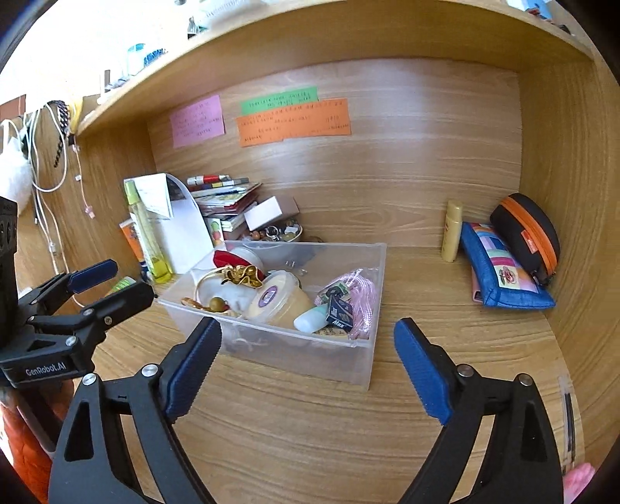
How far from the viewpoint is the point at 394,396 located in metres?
0.194

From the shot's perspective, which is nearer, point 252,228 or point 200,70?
point 200,70

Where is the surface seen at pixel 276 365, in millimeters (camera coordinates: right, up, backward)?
(-33, -117, -241)

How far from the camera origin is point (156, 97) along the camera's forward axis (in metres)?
0.282

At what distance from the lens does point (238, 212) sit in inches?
15.24

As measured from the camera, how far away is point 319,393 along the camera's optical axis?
21.2 centimetres

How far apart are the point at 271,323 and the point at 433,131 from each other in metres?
0.370

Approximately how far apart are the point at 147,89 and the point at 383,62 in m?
0.365

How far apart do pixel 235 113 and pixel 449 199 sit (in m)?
0.424

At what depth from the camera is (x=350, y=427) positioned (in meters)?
0.175

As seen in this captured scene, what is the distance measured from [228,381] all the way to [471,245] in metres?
0.379

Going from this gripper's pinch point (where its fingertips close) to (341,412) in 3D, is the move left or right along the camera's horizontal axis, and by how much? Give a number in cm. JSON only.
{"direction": "right", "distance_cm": 3.2}

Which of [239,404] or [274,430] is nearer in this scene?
[274,430]

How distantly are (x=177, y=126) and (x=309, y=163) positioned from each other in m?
0.318

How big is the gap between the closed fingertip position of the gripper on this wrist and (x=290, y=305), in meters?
0.099

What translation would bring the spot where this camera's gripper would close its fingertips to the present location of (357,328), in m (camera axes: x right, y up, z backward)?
(0.050, -0.034, -0.101)

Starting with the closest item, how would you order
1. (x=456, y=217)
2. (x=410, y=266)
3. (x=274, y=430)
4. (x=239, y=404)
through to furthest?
(x=274, y=430), (x=239, y=404), (x=456, y=217), (x=410, y=266)

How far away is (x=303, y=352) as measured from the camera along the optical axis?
0.204m

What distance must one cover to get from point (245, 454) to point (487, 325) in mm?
312

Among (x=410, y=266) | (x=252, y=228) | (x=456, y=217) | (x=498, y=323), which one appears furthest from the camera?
(x=252, y=228)

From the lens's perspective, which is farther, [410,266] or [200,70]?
[410,266]

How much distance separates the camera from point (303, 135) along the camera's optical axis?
37.6cm

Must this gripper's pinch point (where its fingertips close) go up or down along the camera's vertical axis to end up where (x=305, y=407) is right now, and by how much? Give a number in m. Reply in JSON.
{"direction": "down", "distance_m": 0.109}

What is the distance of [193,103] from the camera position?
0.382 meters

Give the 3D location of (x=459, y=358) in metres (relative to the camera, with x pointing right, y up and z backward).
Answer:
(0.171, -0.113, -0.210)

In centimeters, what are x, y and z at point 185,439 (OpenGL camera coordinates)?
(-12.1, -18.3, -16.5)

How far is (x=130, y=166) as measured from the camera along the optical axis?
1.348 feet
